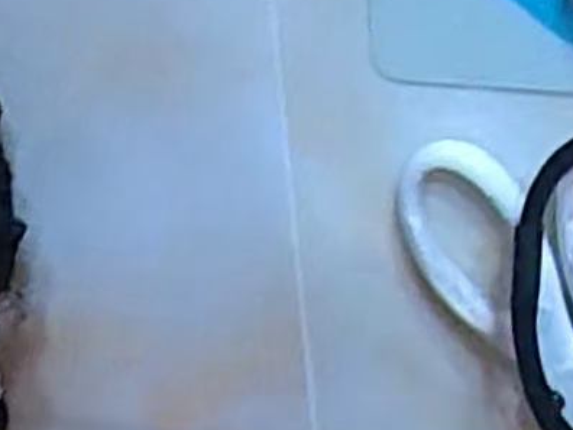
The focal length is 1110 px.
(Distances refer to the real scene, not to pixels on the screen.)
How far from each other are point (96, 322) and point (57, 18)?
0.228 feet

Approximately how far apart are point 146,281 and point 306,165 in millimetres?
50

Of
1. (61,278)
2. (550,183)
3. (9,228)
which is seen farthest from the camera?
(61,278)

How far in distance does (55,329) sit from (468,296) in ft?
0.318

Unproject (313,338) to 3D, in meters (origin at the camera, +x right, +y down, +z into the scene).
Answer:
(0.006, 0.027, 0.244)

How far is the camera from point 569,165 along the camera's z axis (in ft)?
0.606

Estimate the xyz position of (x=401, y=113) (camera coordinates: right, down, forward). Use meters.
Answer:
(0.021, -0.019, 0.204)

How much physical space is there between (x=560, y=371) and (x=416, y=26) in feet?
0.235

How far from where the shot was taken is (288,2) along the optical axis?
20.1 cm

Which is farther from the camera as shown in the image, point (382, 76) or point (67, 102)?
point (67, 102)

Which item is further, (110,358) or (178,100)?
(110,358)

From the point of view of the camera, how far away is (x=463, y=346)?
232 millimetres

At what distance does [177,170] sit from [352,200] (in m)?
0.036

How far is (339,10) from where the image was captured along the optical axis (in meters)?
0.197

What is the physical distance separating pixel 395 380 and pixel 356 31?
3.31 inches

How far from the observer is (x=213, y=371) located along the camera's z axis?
25.3 cm

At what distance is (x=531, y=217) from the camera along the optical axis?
189 millimetres

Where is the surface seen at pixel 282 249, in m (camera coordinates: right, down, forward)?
(-0.001, 0.007, 0.231)

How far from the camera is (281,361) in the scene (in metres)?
0.249

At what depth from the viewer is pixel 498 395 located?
237 millimetres

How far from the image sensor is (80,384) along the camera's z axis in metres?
0.266

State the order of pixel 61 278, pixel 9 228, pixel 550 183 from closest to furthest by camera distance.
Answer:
pixel 550 183 < pixel 9 228 < pixel 61 278

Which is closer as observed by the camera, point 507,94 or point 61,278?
point 507,94
